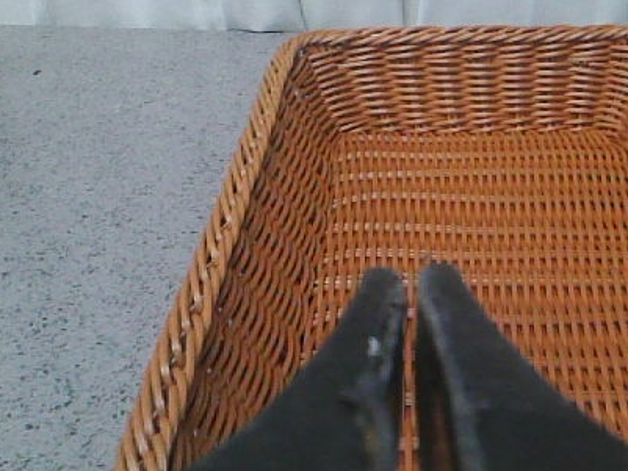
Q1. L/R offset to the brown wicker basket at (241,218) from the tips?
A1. Should be 2.5 inches left.

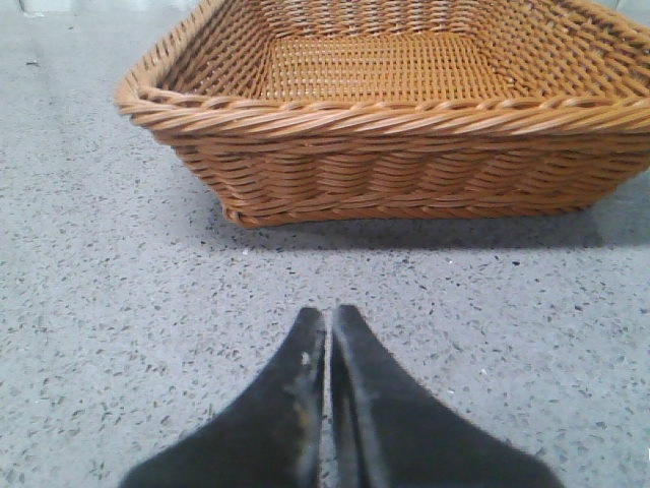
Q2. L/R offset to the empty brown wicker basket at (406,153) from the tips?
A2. Should be 1.3 inches right.

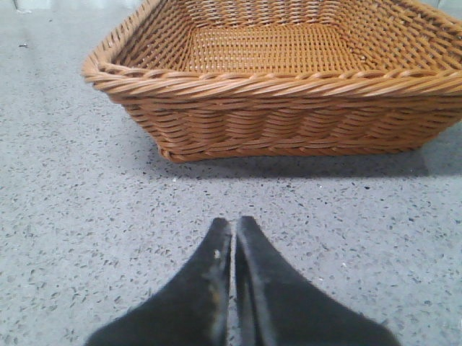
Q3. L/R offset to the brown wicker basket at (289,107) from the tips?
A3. Should be 1.2 inches right.

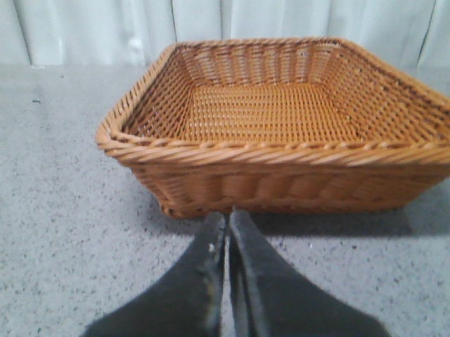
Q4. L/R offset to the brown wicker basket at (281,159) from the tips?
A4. Should be 1.2 inches right.

